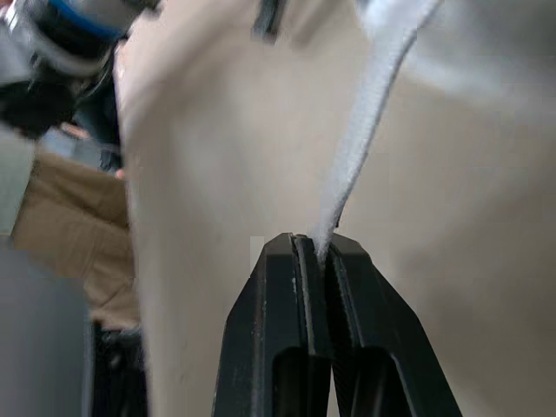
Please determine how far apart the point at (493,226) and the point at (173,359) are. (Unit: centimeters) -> 13.8 centimeters
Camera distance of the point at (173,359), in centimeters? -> 15.3 centimeters
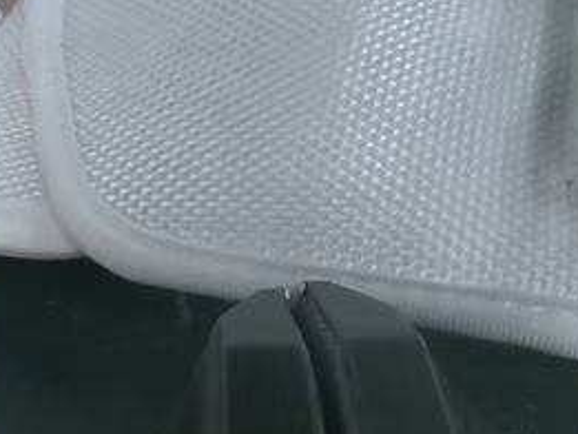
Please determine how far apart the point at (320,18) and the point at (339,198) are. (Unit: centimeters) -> 2.9 centimeters
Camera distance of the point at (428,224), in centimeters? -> 10.6 centimeters
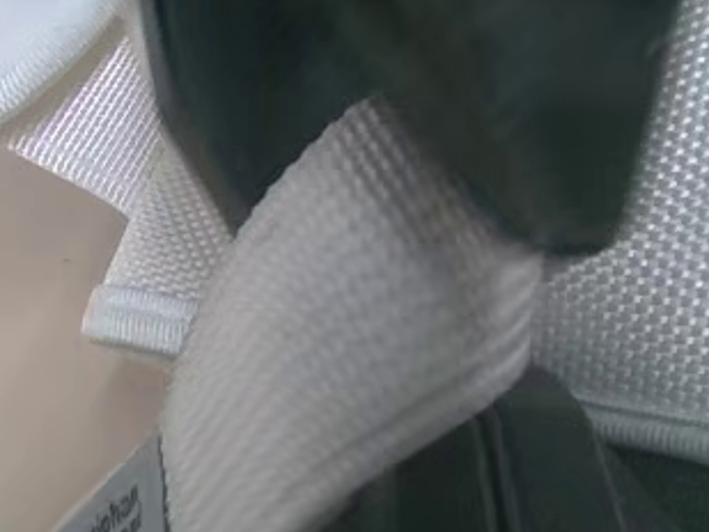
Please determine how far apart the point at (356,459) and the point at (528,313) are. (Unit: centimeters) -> 1.5 centimeters
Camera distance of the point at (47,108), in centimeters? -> 14.1 centimeters
